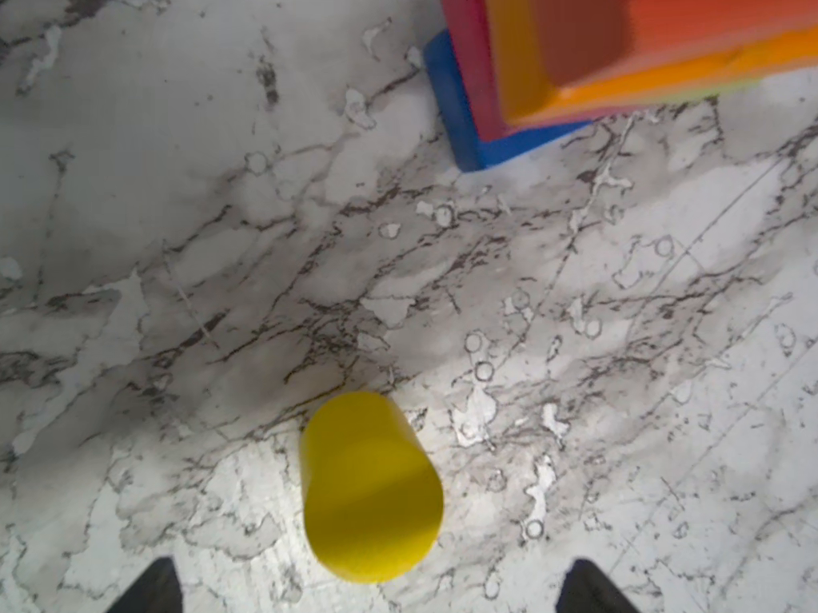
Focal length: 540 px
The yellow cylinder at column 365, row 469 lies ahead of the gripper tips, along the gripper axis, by 0.021 meters.
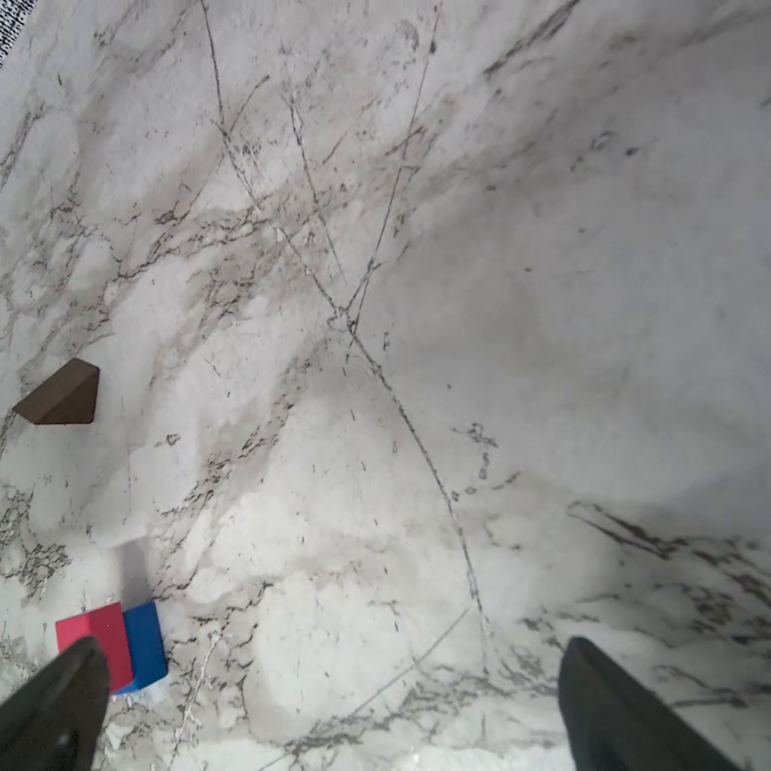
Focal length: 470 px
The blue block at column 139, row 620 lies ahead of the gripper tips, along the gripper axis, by 0.078 meters.
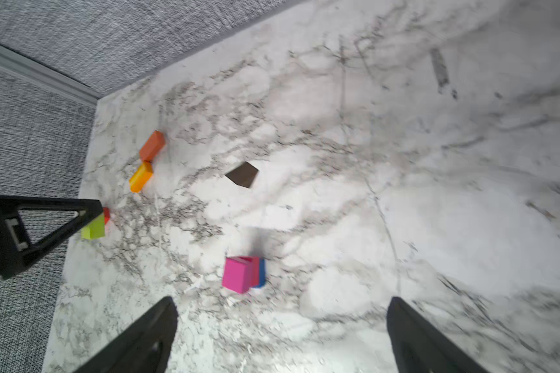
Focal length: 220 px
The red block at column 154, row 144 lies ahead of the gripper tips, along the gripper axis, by 0.350 meters.
